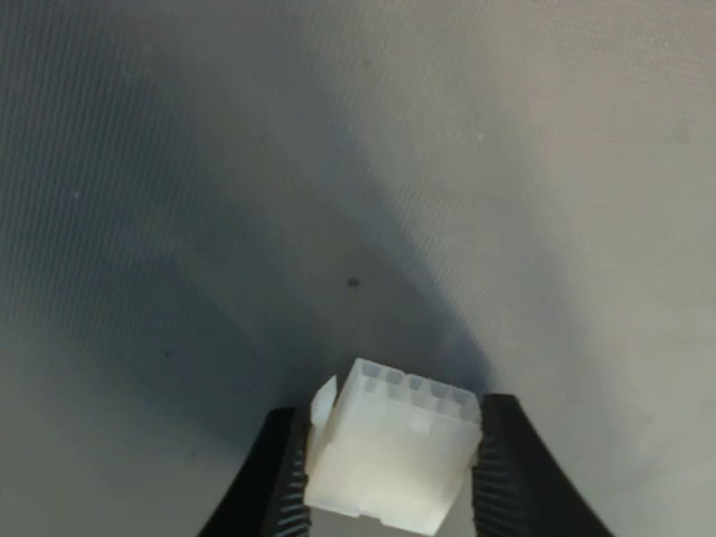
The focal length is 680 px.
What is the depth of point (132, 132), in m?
0.097
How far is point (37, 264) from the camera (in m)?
0.106
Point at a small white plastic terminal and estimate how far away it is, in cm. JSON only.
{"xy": [392, 455], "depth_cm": 11.5}
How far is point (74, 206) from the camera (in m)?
0.101
